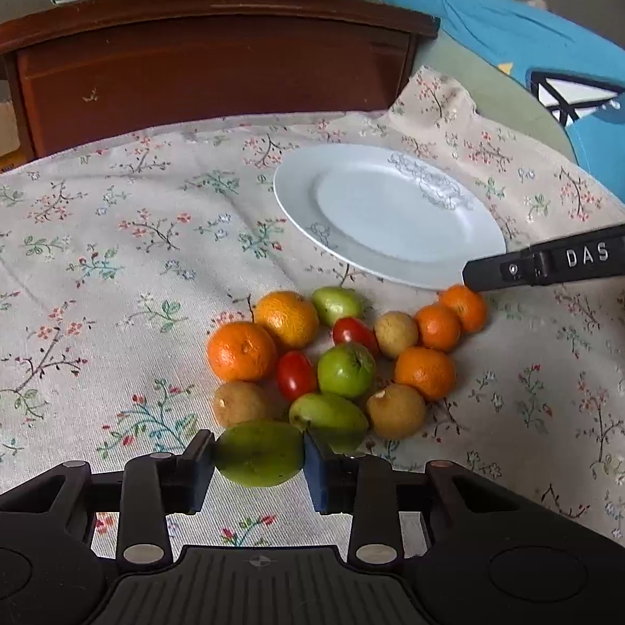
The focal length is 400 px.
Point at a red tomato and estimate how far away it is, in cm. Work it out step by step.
Location: (294, 372)
Edge pixels: (277, 382), (312, 367)
Apparent span = sqrt((312 - 277)^2 + (382 - 367)^2) = 38 px
True span ≈ 1.9 cm
Distance = focal length * true span / apparent span = 400 * 1.9 / 38 = 20.0 cm
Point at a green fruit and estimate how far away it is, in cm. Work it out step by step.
Location: (258, 452)
Edge pixels: (258, 419), (258, 486)
Apparent span = 486 - 419 = 67 px
True span ≈ 2.5 cm
Distance = focal length * true span / apparent span = 400 * 2.5 / 67 = 14.9 cm
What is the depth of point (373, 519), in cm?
7.2
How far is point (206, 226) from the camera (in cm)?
28.3
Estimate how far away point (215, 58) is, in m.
0.31
